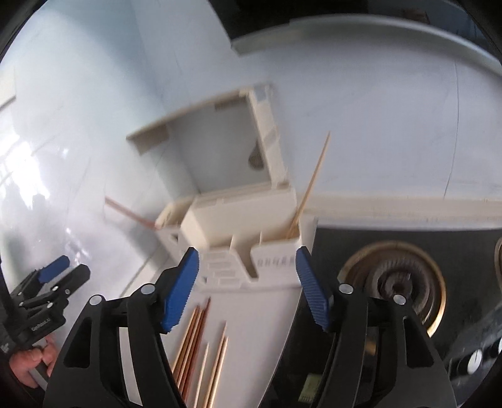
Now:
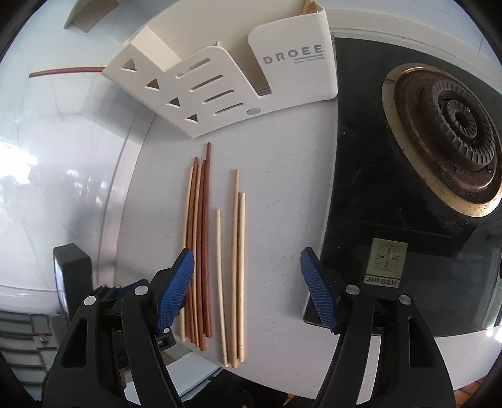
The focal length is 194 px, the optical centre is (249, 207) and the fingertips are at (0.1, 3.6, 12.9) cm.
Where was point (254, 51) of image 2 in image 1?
[253, 257]
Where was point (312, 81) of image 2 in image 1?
[286, 277]
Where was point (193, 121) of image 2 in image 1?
[203, 283]
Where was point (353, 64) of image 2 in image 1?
[323, 254]
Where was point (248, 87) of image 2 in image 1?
[245, 274]
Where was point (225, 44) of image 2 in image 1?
[237, 240]
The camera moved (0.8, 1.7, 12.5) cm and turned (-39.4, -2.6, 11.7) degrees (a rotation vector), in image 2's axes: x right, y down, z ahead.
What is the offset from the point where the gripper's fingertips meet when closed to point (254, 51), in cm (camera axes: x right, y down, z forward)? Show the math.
Same point in image 1: (253, 257)
Lens distortion: too large to triangulate
Depth by eye ≈ 12.7 cm
Right of the camera ≈ 0.4 cm
Down from the camera ≈ -13.4 cm
Offset = (right, down, depth) − fingertips = (0.4, -13.4, 12.7) − (0.1, 3.6, 12.9) = (0.3, -17.0, -0.2) cm
If I closed now, would that point be between the fingertips? no
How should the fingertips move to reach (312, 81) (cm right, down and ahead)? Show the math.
Same point in image 1: (286, 277)
Lens distortion: too large to triangulate
Depth by eye ≈ 16.2 cm
Right of the camera ≈ 6.5 cm
Down from the camera ≈ -12.9 cm
Offset = (right, down, depth) − fingertips = (6.5, -12.9, 16.2) − (0.1, 3.6, 12.9) = (6.4, -16.5, 3.3) cm
If I closed now, would that point be between the fingertips? no
